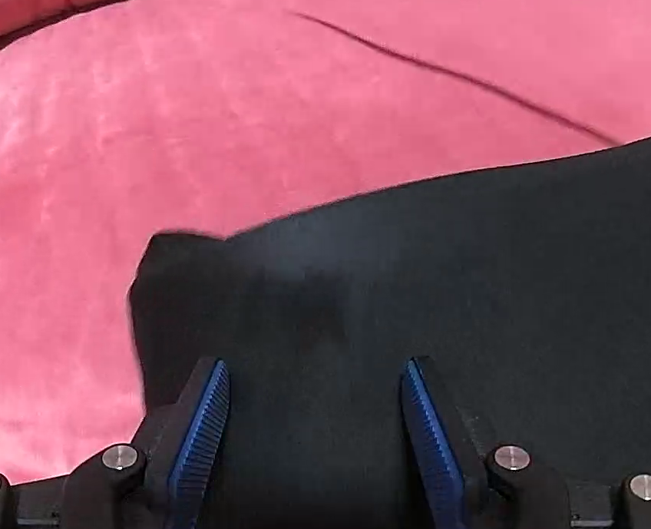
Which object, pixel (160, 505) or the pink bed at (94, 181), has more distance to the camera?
the pink bed at (94, 181)
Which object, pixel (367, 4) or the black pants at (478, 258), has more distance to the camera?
pixel (367, 4)
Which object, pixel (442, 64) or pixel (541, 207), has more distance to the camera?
pixel (442, 64)
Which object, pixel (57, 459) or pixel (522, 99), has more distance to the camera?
pixel (522, 99)
